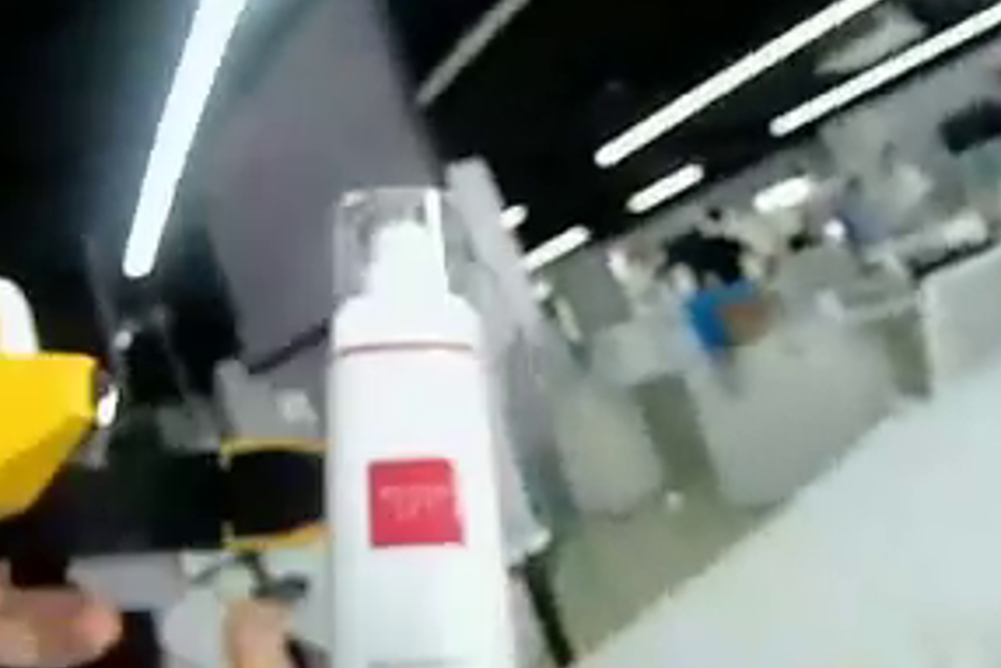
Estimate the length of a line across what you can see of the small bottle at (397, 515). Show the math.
Physical span ≈ 2.6 cm
Endpoints: (330, 515), (498, 515)
Span in pixels = 498 - 330 = 168 px
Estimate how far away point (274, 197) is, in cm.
94.1
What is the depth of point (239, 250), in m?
1.07
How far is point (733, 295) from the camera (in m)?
3.15
